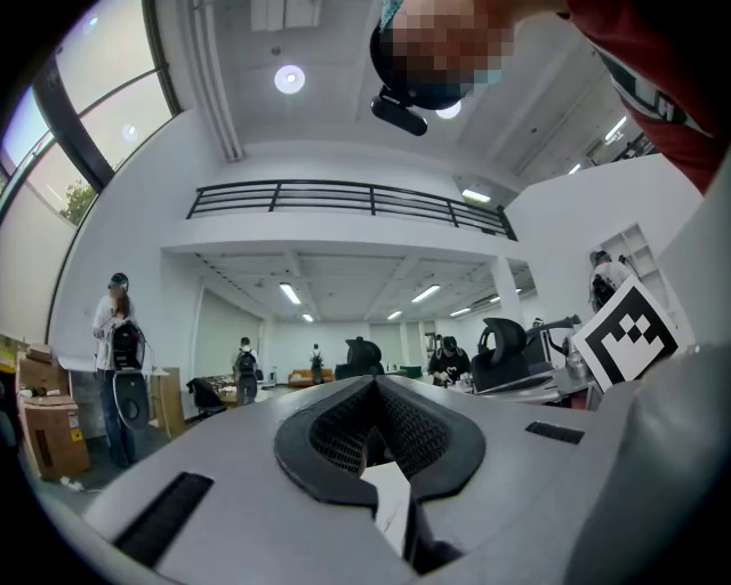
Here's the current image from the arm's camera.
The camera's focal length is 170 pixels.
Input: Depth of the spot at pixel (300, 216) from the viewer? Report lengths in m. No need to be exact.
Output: 2.0 m.
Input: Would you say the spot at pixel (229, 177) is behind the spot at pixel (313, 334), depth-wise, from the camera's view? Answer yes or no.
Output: No.
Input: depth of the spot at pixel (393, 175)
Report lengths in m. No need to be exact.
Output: 3.0 m.
